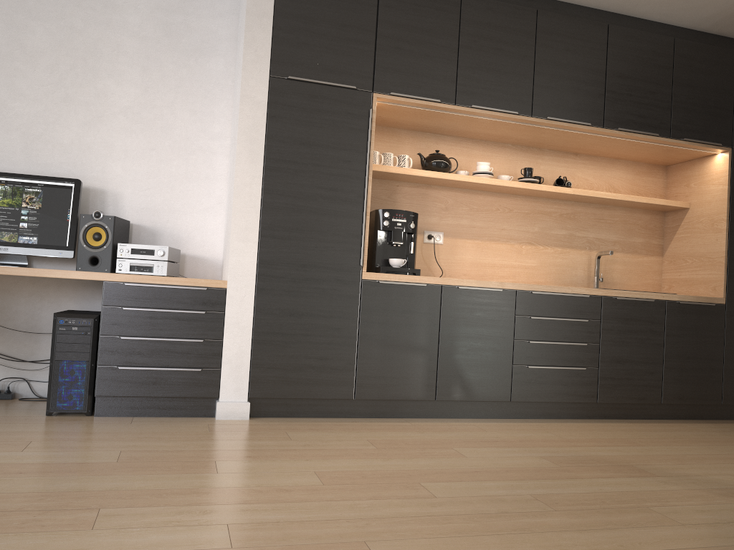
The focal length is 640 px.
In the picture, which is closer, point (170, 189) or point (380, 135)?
point (170, 189)

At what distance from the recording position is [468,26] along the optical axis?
388 cm

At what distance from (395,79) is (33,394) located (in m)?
2.80

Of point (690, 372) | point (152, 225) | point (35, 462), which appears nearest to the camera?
point (35, 462)

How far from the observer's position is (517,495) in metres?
2.37

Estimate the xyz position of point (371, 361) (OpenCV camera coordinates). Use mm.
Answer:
(27, 499, 3671)

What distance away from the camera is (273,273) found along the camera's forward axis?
3.52 meters

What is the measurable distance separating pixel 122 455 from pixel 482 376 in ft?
6.99

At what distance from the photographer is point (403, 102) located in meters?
3.77

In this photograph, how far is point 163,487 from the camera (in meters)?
2.21

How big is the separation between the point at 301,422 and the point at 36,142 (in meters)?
2.26

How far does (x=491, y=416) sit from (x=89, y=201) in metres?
2.77

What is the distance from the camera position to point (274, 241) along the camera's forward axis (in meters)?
3.53

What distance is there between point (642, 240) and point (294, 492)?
373 centimetres

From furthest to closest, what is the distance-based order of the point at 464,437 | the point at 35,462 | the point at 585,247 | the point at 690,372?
the point at 585,247 > the point at 690,372 > the point at 464,437 > the point at 35,462

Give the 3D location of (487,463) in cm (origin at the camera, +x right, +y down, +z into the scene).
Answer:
(53, 84, 281)

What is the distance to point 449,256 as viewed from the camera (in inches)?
176

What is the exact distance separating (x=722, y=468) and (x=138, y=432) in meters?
2.76

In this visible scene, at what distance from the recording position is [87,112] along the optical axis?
3823 millimetres

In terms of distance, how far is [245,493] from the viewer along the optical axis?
2205mm

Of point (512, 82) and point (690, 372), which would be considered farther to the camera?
point (690, 372)

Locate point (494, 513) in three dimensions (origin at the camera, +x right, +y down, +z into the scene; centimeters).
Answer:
(43, 81, 215)

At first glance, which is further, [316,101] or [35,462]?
[316,101]
